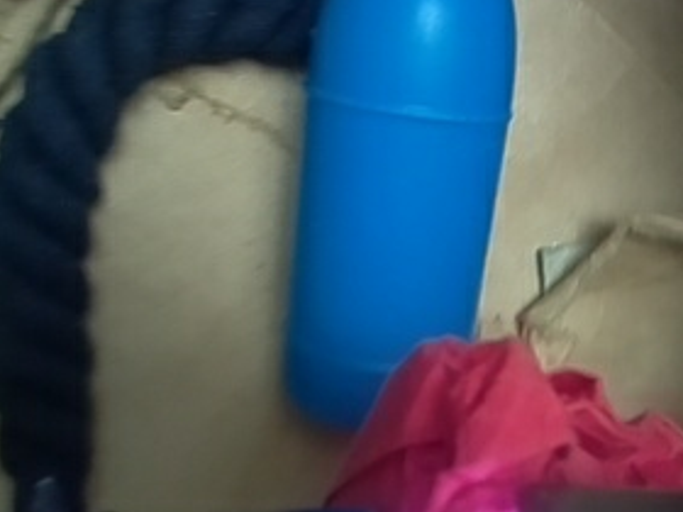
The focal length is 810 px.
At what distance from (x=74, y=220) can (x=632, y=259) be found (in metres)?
0.107

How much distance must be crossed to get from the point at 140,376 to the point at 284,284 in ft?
0.109

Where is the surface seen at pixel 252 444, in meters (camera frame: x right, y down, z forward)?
(-0.018, 0.038, 0.164)

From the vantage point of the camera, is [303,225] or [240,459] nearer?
[303,225]

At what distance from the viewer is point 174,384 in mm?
161

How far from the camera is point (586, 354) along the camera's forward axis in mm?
164

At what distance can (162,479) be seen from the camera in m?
0.162

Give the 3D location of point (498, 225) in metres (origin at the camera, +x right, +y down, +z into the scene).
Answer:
(0.032, -0.006, 0.164)

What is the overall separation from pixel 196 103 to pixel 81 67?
0.028m

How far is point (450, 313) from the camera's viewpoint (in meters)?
0.132

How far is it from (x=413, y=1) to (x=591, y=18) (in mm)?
60

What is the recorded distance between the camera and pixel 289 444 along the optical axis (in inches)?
6.48

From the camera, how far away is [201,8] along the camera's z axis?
0.452 feet

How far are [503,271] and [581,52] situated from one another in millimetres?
48

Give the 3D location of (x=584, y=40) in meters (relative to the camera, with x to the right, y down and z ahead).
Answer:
(0.049, -0.044, 0.161)

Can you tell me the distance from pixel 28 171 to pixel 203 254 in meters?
0.037

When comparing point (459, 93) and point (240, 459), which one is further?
point (240, 459)

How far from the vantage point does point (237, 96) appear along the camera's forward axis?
158 mm

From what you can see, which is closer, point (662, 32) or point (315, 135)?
point (315, 135)

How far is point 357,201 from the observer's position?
12.5 cm

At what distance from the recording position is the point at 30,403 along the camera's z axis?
0.143 meters
